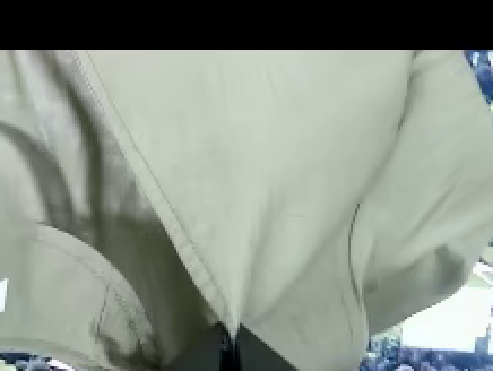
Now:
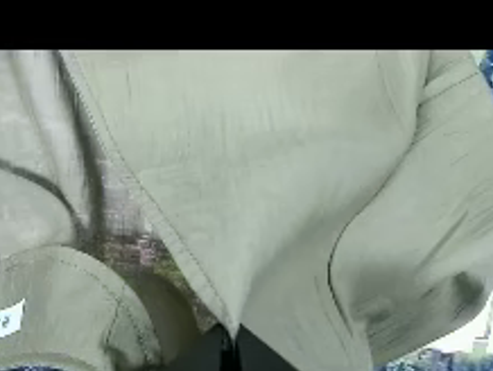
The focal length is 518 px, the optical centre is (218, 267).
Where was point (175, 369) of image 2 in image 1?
on the gripper
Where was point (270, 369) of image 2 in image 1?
on the gripper
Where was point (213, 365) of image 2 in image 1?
on the gripper
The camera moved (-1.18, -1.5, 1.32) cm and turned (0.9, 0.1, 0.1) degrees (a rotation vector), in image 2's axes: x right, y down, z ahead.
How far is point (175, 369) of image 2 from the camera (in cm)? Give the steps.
In image 1: it moves with the camera, so can't triangulate
Depth ≈ 15.2 cm
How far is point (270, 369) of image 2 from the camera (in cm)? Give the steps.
In image 1: it moves with the camera, so can't triangulate
Depth ≈ 15.5 cm
